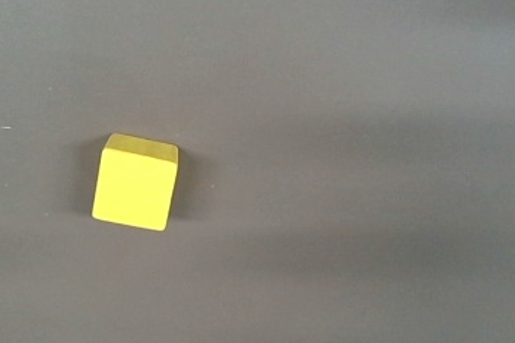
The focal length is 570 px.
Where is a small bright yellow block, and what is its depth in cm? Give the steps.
Position in the image: (136, 183)
Edges: (127, 224), (144, 138)
Size in pixels = √((144 − 127)² + (224 − 138)²) = 88 px
Actual size ≈ 6.1 cm
Depth = focal length × actual size / size in pixels = 570 × 6.1 / 88 = 39.5 cm
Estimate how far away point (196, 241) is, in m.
0.435
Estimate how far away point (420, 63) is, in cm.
40.1
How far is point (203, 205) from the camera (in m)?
0.425
